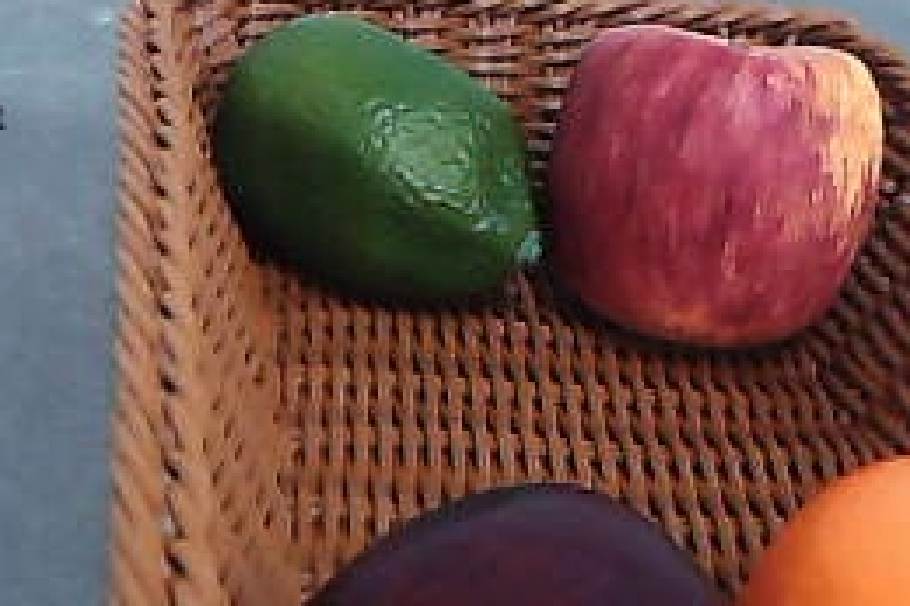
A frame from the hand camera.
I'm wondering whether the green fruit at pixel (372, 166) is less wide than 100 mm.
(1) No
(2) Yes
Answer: 2
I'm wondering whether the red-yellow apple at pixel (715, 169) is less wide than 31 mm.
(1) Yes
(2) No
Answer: 2
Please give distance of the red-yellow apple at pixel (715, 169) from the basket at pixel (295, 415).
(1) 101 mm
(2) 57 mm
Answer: 1
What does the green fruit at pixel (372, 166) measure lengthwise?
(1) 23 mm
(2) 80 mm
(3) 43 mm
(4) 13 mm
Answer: 2
